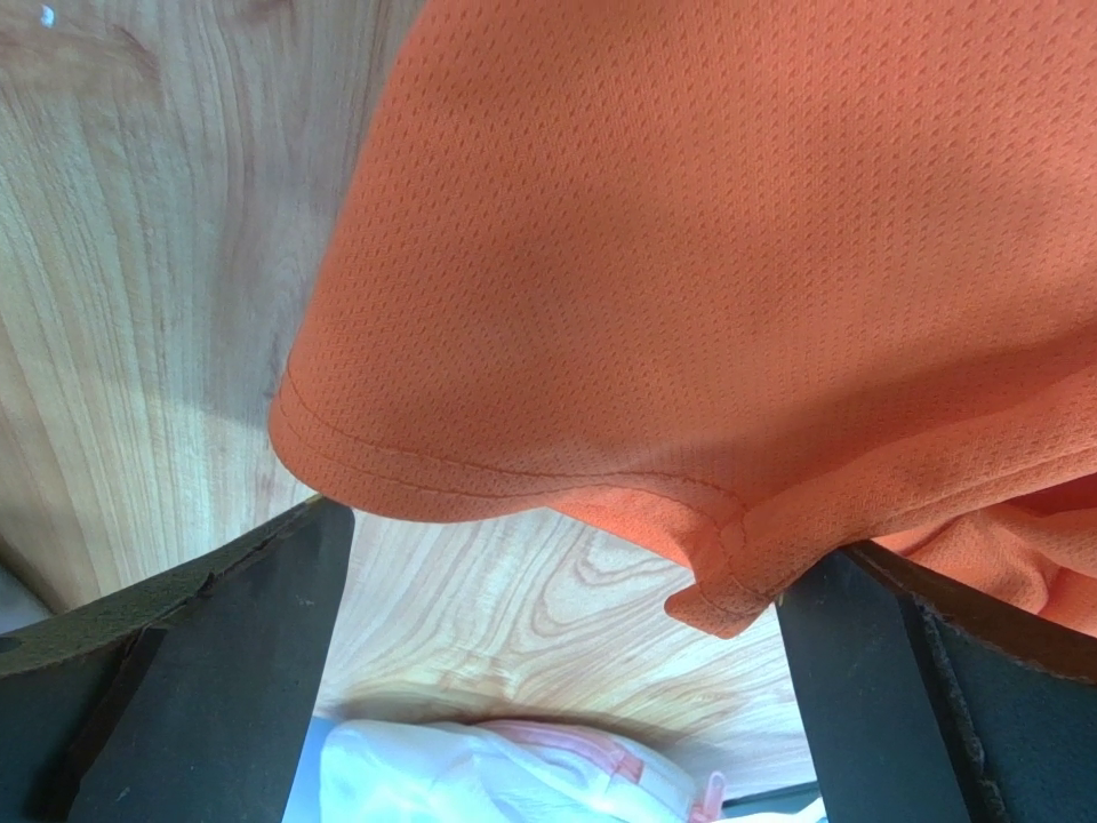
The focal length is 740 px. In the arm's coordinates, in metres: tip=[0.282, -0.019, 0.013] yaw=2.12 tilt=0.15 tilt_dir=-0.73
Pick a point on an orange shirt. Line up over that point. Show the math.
Orange shirt: pixel (783, 257)
Where the gripper would land: (558, 513)
Gap right in the picture ≈ 0.029 m
Gap up in the picture ≈ 0.065 m
Picture right, in the arm's axes = (cos(yaw), sin(yaw)) = (cos(2.12), sin(2.12)) = (-0.522, 0.853)
Picture up, in the arm's axes = (-sin(yaw), cos(yaw)) = (-0.853, -0.522)
Move = gap right × picture right + gap up × picture up = 0.029 × (-0.522, 0.853) + 0.065 × (-0.853, -0.522) = (-0.071, -0.009) m
New position = tip + move = (0.282, -0.019) + (-0.071, -0.009) = (0.211, -0.028) m
Distance to move = √((-0.071)² + (-0.009)²) = 0.072 m
Already lined up (within 0.02 m)? 0.072 ≥ 0.02, so no
